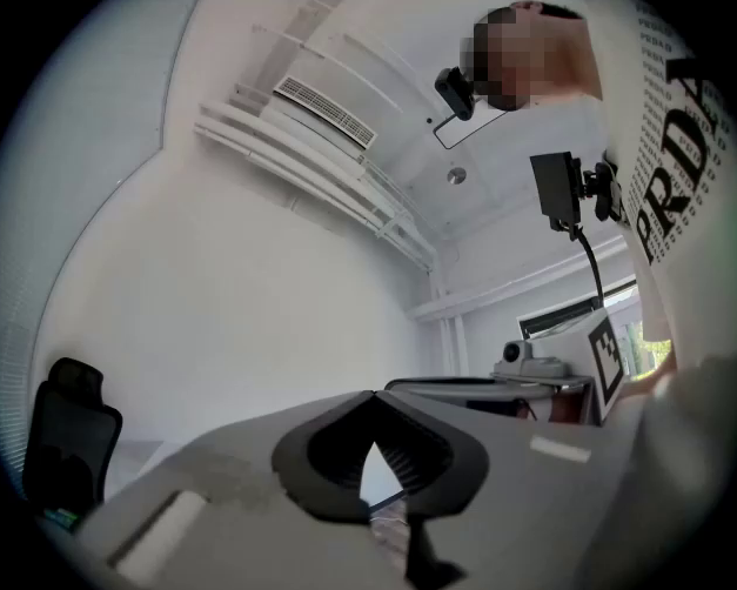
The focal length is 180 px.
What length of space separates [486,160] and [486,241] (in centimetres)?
103.0

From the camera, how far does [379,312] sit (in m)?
1.927

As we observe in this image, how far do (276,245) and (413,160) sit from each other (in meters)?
1.778

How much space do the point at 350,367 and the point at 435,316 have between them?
3.996 ft

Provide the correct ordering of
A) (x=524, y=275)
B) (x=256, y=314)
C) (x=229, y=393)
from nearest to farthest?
(x=229, y=393), (x=256, y=314), (x=524, y=275)

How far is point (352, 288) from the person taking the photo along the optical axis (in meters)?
1.797

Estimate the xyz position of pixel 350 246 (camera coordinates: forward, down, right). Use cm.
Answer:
(200.3, -56.6, -20.3)

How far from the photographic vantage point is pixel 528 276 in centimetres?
136.9

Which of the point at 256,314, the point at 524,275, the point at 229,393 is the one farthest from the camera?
the point at 524,275

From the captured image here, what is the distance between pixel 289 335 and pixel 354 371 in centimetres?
64.0

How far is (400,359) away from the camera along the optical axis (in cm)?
188.1

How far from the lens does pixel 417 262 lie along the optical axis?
2.402 meters

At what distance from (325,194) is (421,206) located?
1336 mm

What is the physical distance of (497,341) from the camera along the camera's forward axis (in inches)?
66.75

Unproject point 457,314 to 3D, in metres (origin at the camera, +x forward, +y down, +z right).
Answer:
(2.007, 0.234, 1.081)

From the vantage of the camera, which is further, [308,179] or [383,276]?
[383,276]

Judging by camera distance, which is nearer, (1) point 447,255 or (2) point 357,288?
(2) point 357,288

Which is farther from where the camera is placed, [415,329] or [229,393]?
[415,329]

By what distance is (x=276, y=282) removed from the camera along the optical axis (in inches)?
51.69

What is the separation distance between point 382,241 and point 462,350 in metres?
1.754

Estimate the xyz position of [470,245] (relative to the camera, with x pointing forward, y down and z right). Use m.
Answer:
(2.212, -0.695, 1.413)

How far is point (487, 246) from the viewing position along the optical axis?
2.047m

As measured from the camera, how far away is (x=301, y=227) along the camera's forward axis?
164.5 cm
